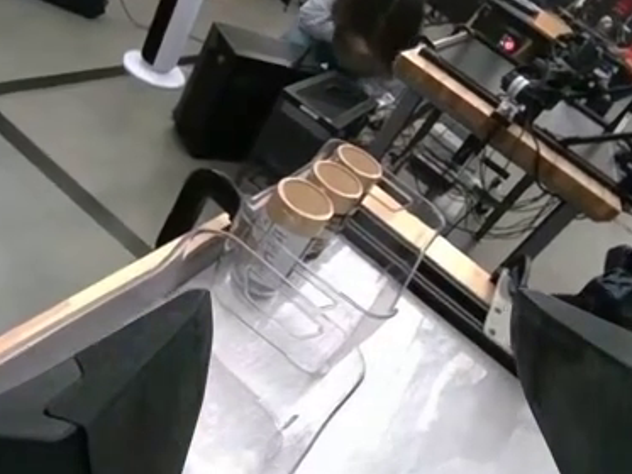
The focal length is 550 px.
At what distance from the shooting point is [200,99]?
2.216 m

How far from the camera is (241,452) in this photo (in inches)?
16.92

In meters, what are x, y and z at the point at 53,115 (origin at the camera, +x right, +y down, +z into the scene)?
(-0.989, -0.456, 2.044)

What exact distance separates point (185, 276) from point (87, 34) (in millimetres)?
2521

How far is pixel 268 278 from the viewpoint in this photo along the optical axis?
544 mm

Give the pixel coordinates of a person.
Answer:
[363, 14]

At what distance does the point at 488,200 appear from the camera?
2721mm

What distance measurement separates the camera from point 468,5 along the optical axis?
12.536 ft

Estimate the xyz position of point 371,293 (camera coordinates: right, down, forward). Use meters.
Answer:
(0.067, 0.068, 0.661)

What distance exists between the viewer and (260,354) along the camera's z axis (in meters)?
0.511

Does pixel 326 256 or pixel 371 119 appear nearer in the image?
pixel 326 256

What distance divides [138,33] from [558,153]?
2.244 m

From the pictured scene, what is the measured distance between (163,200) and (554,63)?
1370 mm

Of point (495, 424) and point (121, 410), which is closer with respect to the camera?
point (121, 410)

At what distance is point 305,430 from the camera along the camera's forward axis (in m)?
0.473

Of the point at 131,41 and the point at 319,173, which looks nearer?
the point at 319,173

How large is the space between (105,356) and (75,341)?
1.275 feet

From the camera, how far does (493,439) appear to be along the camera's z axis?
578 millimetres
